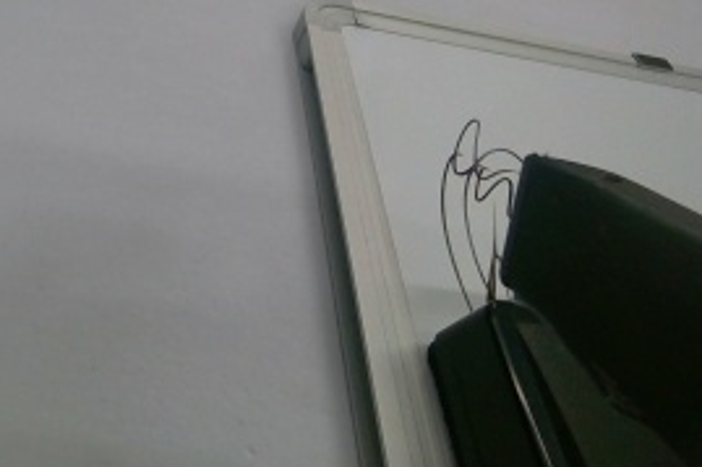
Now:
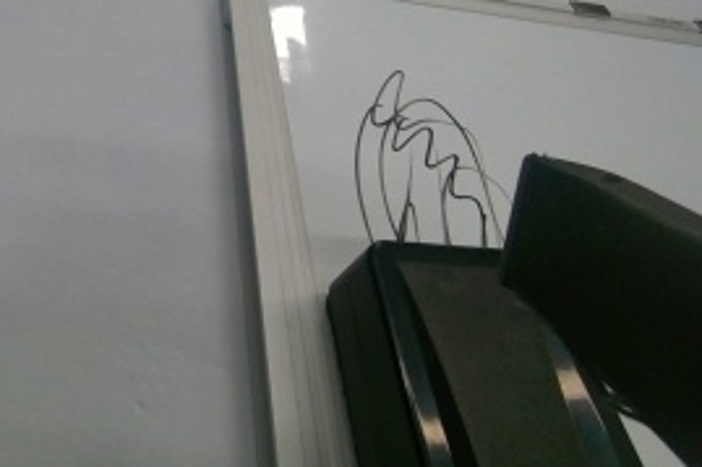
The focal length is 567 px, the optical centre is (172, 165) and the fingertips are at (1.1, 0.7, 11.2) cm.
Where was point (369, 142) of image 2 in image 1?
[453, 191]
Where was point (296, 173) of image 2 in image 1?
[387, 221]
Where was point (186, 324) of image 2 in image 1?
[289, 369]
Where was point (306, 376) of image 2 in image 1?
[416, 429]
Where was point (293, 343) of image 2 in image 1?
[401, 394]
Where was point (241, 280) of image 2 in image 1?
[336, 324]
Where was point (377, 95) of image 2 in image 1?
[456, 143]
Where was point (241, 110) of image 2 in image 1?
[331, 155]
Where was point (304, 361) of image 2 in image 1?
[412, 413]
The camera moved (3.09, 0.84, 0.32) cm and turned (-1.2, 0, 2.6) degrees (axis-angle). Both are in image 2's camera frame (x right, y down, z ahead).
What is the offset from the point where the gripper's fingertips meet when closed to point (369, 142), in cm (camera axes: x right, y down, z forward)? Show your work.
In image 1: (453, 191)
Lens distortion: small
With the camera's turn undone = (453, 191) rotated by (1.2, 0, -2.6) degrees = (453, 166)
Disparity in x = 453 − 369 = 84 px
Pixels from centre = 453 − 172 = 281 px
Depth = (focal length × move right − pixels from centre × move ahead) / disparity = (567 × 3.09 − 281 × 0.32) / 84 = (1752.03 − 89.92) / 84 = 1662.11 / 84 = 19.8 cm
Right of the camera = (x − centre x) × depth / focal length = (369 − 172) × 19.8 / 567 = 6.9 cm
Down from the camera = (y − centre y) × depth / focal length = (142 − 165) × 19.8 / 567 = -0.8 cm
From the fingertips = (right, down, depth) − fingertips = (6.9, -0.8, 19.8) − (1.1, 0.7, 11.2) = (5.8, -1.5, 8.6) cm
Between the fingers? no
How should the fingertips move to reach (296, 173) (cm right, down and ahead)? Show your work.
In image 1: (387, 221)
Lens distortion: small
With the camera's turn undone = (387, 221) rotated by (1.2, 0, -2.6) degrees = (389, 199)
Disparity in x = 389 − 296 = 93 px
Pixels from centre = 389 − 172 = 217 px
Depth = (focal length × move right − pixels from centre × move ahead) / disparity = (567 × 3.09 − 217 × 0.32) / 93 = (1752.03 − 69.44) / 93 = 1682.59 / 93 = 18.1 cm
Right of the camera = (x − centre x) × depth / focal length = (296 − 172) × 18.1 / 567 = 4.0 cm
Down from the camera = (y − centre y) × depth / focal length = (173 − 165) × 18.1 / 567 = 0.3 cm
From the fingertips = (right, down, depth) − fingertips = (4.0, 0.3, 18.1) − (1.1, 0.7, 11.2) = (2.9, -0.4, 6.9) cm
Between the fingers? no
